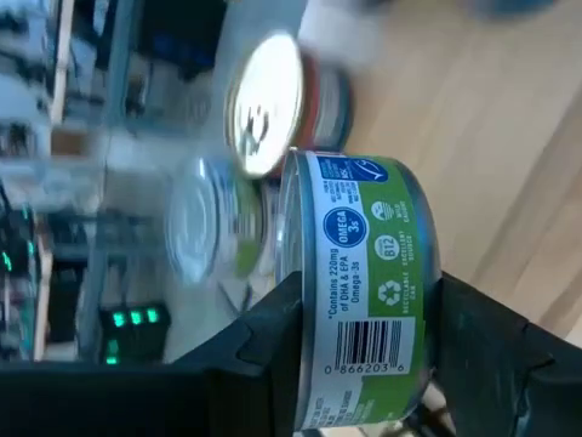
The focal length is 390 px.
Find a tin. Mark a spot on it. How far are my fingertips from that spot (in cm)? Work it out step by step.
Where the fingertips would meet: pixel (359, 290), depth ~ 11.0 cm
Tin: pixel (214, 228), depth ~ 23.1 cm
Ahead = object depth - fingertip depth = 23.1 - 11.0 = 12.1 cm
Right of the fingertips ~ -7.5 cm
Down from the fingertips ~ -1.5 cm
Straight-line distance = sqrt(ahead**2 + right**2 + down**2) = sqrt(12.1**2 + (-7.5)**2 + (-1.5)**2) = 14.3 cm
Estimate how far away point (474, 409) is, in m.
0.071
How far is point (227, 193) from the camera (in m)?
0.237
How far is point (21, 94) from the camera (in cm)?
317.3
